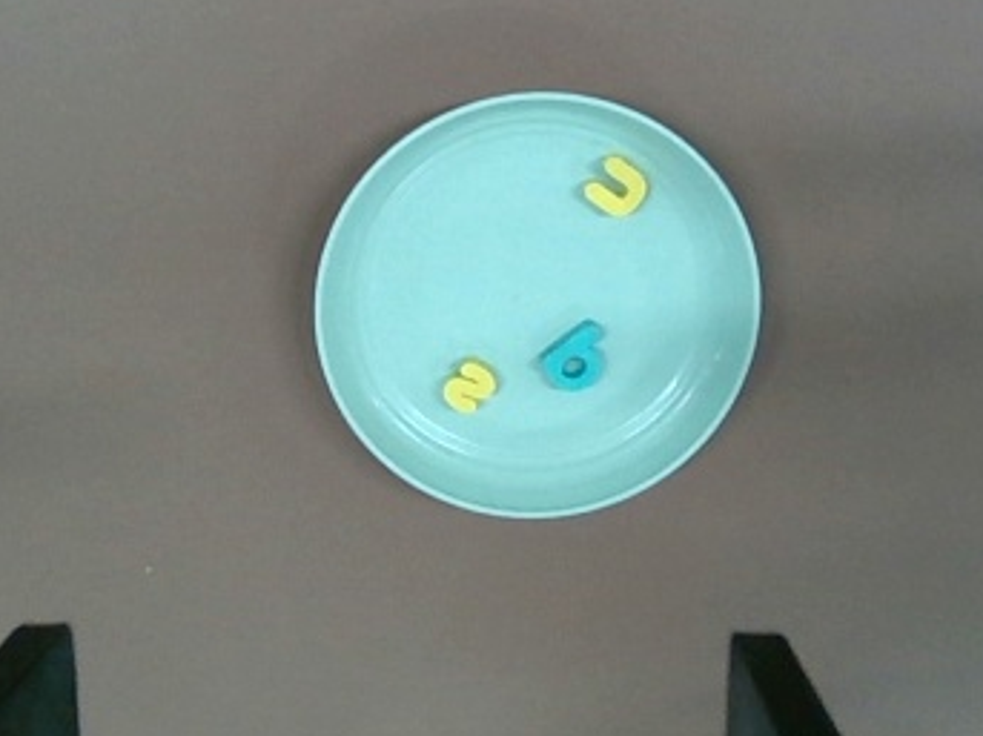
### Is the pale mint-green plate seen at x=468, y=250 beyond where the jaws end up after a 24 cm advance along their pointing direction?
yes

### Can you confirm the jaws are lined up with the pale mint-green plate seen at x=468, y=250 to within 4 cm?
yes

